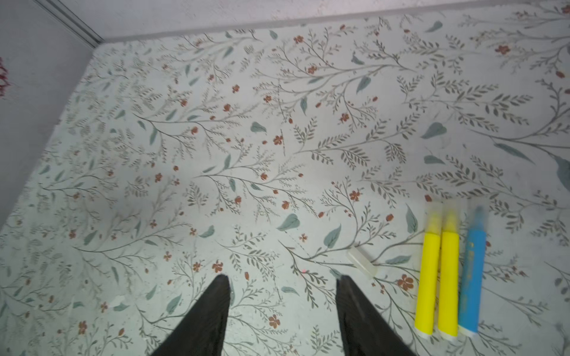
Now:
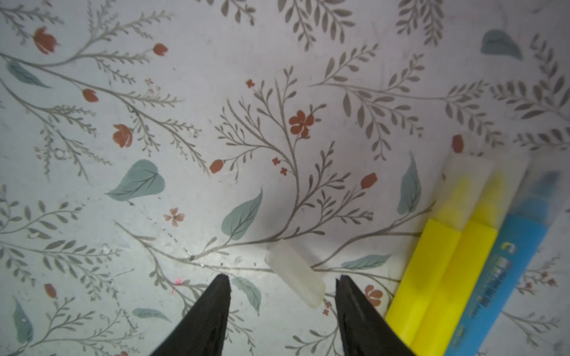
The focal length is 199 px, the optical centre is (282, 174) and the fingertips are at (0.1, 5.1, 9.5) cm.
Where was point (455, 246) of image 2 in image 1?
[438, 243]
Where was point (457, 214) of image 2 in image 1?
[434, 227]
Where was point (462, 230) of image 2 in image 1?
[439, 234]
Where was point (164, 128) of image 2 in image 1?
[301, 201]
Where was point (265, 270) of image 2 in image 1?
[345, 264]
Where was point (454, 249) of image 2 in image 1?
[441, 247]
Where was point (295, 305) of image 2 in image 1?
[365, 284]
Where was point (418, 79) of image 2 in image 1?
[401, 175]
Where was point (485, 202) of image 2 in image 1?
[448, 222]
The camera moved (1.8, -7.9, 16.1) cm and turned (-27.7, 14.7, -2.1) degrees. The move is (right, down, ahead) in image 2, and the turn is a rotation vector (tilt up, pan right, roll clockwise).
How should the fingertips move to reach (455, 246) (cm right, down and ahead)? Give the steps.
Same point in image 1: (438, 243)
Lens distortion: small
With the camera's turn undone = (438, 243) rotated by (27.7, -14.7, 2.1) degrees = (363, 145)
Disparity in y = 145 - 246 = -101 px
Pixels from centre = 145 - 174 = -29 px
Depth = (focal length * move down - pixels from centre * move ahead) / disparity = (199 * (-7.9) - (-29) * 16.1) / (-101) = (-1572.1 - (-466.9)) / (-101) = -1105.2 / (-101) = 10.9 cm
Right of the camera ~ 9.5 cm
Down from the camera ~ 3.7 cm
Offset = (right, down, depth) - fingertips = (9.5, 3.7, 10.9) - (0.1, 5.1, 9.5) = (9.4, -1.4, 1.4) cm
If I closed now, would that point be between the fingertips? no
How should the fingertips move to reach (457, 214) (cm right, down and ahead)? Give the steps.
Same point in image 1: (434, 227)
Lens distortion: small
With the camera's turn undone = (434, 227) rotated by (27.7, -14.7, 2.1) degrees = (363, 132)
Disparity in x = 363 - 457 = -94 px
Pixels from centre = 363 - 282 = 81 px
Depth = (focal length * move right - pixels from centre * move ahead) / disparity = (199 * 1.8 - 81 * 16.1) / (-94) = (358.2 - 1304.1) / (-94) = -945.9 / (-94) = 10.1 cm
Right of the camera = (x - centre x) * depth / focal length = (457 - 282) * 10.1 / 199 = 8.9 cm
Down from the camera = (y - centre y) * depth / focal length = (214 - 174) * 10.1 / 199 = 2.0 cm
Offset = (right, down, depth) - fingertips = (8.9, 2.0, 10.1) - (0.1, 5.1, 9.5) = (8.8, -3.1, 0.6) cm
If I closed now, would that point be between the fingertips? no
